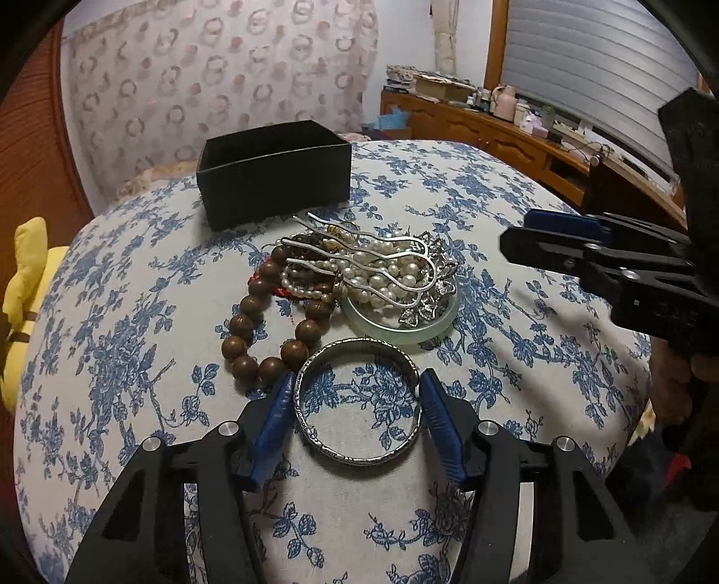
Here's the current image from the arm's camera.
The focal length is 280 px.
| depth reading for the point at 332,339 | 15 centimetres |
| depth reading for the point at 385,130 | 163 centimetres |
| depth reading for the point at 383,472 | 10 centimetres |
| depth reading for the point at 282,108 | 160 centimetres |
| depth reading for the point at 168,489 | 5 centimetres |
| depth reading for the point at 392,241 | 17 centimetres |
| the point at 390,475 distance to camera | 10 centimetres |
